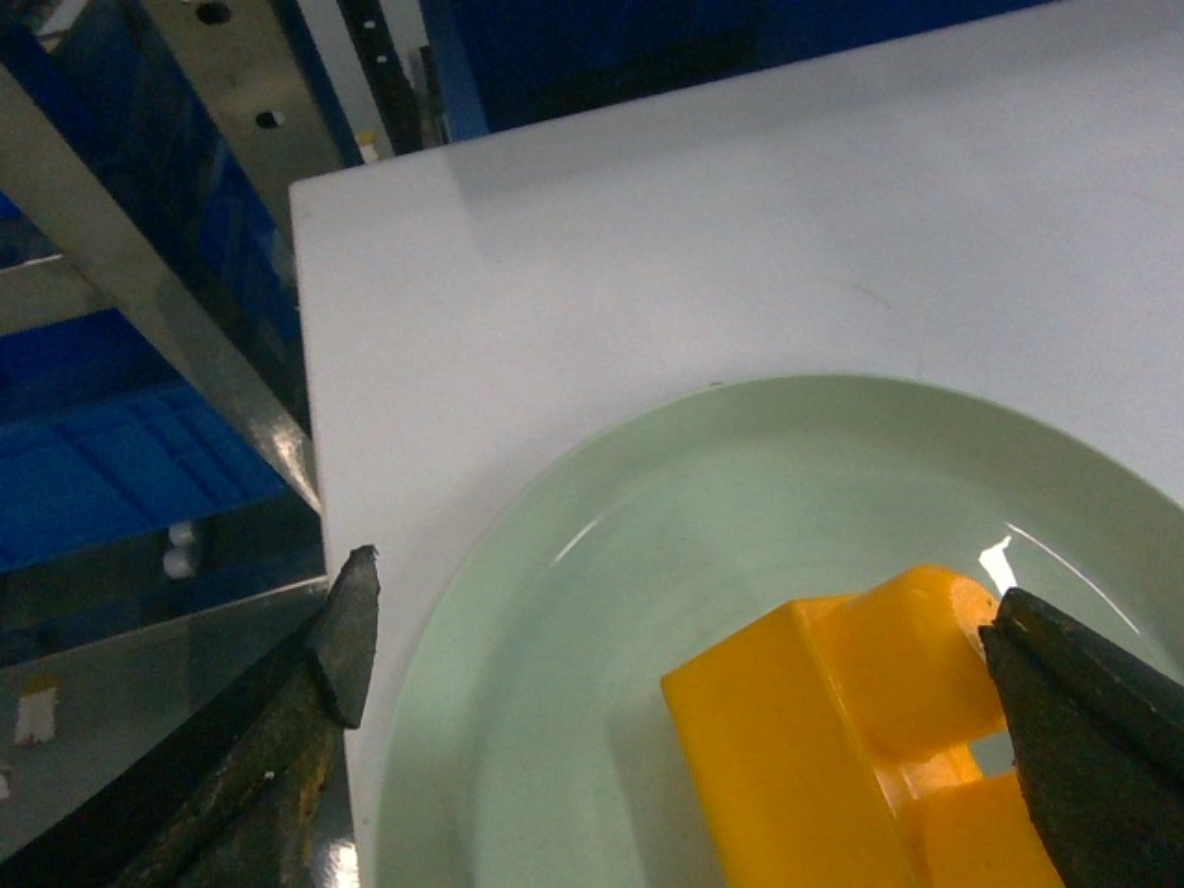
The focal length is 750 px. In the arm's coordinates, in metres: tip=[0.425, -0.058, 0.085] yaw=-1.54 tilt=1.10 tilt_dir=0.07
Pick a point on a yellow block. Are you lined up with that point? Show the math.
Yellow block: at (853, 752)
Spot straight below the gripper: (677, 713)
Error right in the image ≈ 0.026 m
Error up in the image ≈ -0.013 m
Image right, in the arm's axes = (cos(yaw), sin(yaw)) = (cos(-1.54), sin(-1.54)) = (0.031, -1.000)
Image up, in the arm's axes = (-sin(yaw), cos(yaw)) = (1.000, 0.031)
Move = error right · image right + error up · image up = 0.026 · (0.031, -1.000) + (-0.013) · (1.000, 0.031) = (-0.012, -0.026) m
Target = tip + move = (0.425, -0.058) + (-0.012, -0.026) = (0.413, -0.084) m
Length of the move = √((-0.012)² + (-0.026)²) = 0.029 m
Lined up (within 0.02 m)? 0.029 ≥ 0.02, so no
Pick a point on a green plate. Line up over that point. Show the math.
Green plate: at (554, 739)
Spot straight below the gripper: (677, 713)
Error right in the image ≈ -0.027 m
Error up in the image ≈ 0.000 m
Image right, in the arm's axes = (cos(yaw), sin(yaw)) = (cos(-1.54), sin(-1.54)) = (0.031, -1.000)
Image up, in the arm's axes = (-sin(yaw), cos(yaw)) = (1.000, 0.031)
Move = error right · image right + error up · image up = -0.027 · (0.031, -1.000) + 0.000 · (1.000, 0.031) = (-0.001, 0.027) m
Target = tip + move = (0.425, -0.058) + (-0.001, 0.027) = (0.424, -0.031) m
Length of the move = √((-0.001)² + 0.027²) = 0.027 m
Already lined up (within 0.02 m)? 0.027 ≥ 0.02, so no
